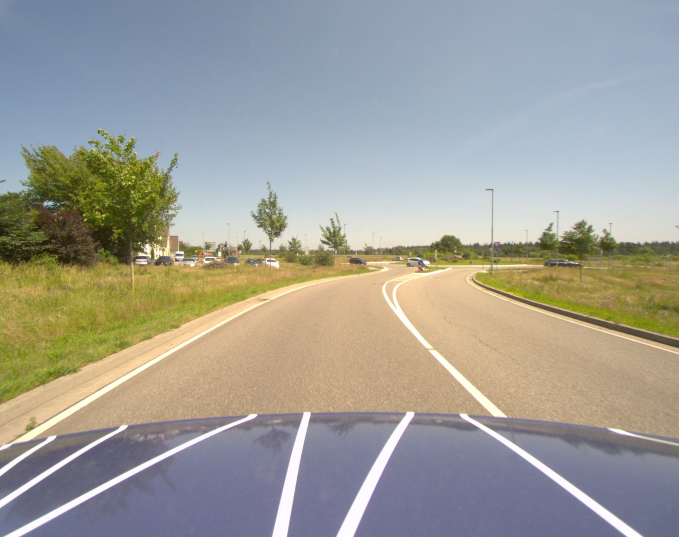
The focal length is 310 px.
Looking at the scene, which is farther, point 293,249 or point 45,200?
point 293,249

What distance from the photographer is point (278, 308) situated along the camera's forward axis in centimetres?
999

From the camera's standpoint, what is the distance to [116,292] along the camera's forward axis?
908 centimetres

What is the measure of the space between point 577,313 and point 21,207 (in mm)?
27081

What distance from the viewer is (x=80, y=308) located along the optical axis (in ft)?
21.0

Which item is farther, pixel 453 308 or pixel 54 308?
pixel 453 308

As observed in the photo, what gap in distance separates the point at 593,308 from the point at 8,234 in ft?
92.9

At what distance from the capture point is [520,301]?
529 inches

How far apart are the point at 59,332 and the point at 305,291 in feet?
35.3

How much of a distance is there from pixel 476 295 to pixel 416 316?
821cm

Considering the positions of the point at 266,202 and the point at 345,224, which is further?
the point at 345,224

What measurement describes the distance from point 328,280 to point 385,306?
13636 mm

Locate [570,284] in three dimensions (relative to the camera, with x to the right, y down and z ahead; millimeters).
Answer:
(15354, 1052, 22499)

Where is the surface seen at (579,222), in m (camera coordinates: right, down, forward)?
(17.11, -3.38, 24.04)

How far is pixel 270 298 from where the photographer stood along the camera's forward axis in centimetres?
1274

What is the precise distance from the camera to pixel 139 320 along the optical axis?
729 centimetres

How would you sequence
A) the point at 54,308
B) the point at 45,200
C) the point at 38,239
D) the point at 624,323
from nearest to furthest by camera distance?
1. the point at 54,308
2. the point at 624,323
3. the point at 38,239
4. the point at 45,200

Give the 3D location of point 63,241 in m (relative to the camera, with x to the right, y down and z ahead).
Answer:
(-19.31, -1.89, 19.24)

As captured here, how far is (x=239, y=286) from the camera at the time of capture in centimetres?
1471

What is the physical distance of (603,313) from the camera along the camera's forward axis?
36.7ft

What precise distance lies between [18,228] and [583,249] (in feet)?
120

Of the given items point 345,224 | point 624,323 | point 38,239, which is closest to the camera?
point 624,323

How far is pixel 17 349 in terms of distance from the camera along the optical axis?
4.56 meters
